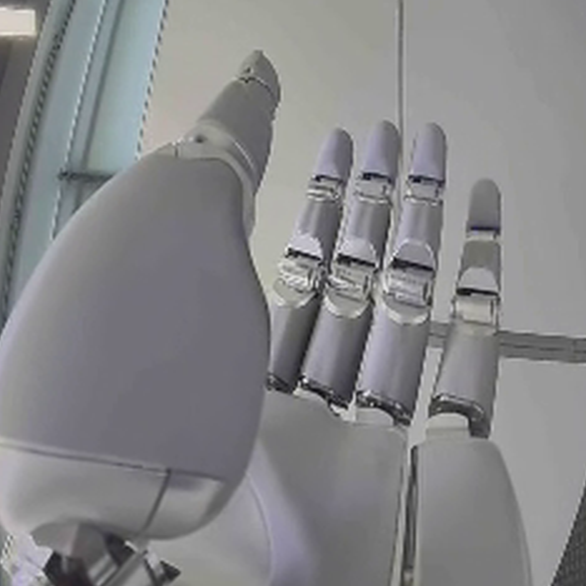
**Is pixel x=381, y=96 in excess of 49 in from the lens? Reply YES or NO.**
NO.

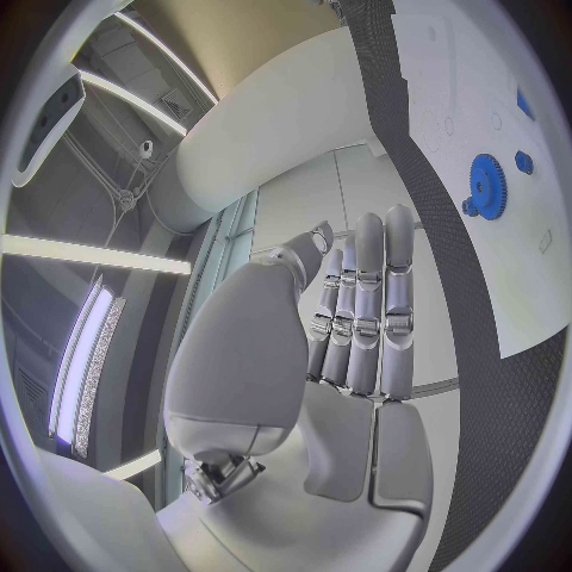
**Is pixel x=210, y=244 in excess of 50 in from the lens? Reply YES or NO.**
YES.

